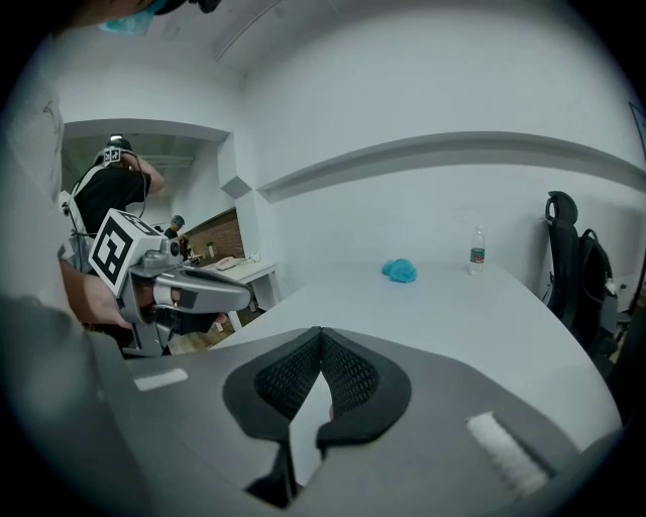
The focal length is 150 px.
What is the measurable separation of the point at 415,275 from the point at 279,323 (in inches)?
23.54

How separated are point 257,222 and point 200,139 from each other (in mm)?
2541

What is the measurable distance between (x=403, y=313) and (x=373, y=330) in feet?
0.395

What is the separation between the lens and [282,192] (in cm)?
138.8

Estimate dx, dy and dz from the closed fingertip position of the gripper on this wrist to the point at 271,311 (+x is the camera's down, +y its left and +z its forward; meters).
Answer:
(0.164, 0.195, 0.448)

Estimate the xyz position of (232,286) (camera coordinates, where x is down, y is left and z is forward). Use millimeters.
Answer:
(35, 103, 158)

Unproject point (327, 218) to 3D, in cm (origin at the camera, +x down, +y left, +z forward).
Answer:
(-29.6, -3.4, 121.1)

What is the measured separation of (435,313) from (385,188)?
831 mm

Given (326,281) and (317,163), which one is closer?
(326,281)

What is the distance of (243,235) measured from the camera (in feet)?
5.272

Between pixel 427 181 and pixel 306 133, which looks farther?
pixel 306 133

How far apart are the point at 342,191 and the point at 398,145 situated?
49.1 centimetres

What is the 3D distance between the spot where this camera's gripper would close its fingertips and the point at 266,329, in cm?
42.9

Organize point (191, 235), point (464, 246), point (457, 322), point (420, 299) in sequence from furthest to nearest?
point (191, 235) > point (464, 246) > point (420, 299) > point (457, 322)

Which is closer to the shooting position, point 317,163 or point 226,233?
point 317,163

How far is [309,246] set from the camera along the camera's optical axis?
1.372 meters

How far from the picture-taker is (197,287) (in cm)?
12.7

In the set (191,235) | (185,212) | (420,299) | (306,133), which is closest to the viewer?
(420,299)

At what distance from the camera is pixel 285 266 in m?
1.605

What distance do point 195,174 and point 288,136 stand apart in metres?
2.589

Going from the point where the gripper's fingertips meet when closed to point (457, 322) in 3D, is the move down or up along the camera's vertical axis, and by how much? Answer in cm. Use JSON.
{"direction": "down", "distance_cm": 13.4}

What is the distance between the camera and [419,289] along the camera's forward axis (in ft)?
1.786

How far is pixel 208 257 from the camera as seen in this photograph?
239.1 centimetres

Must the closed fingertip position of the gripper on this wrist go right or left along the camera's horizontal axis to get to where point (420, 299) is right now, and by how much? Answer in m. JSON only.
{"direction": "right", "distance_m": 0.352}

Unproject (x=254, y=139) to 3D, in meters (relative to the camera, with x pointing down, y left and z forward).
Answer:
(-1.141, 0.675, 1.224)

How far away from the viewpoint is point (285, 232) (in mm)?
1488

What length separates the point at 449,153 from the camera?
0.664m
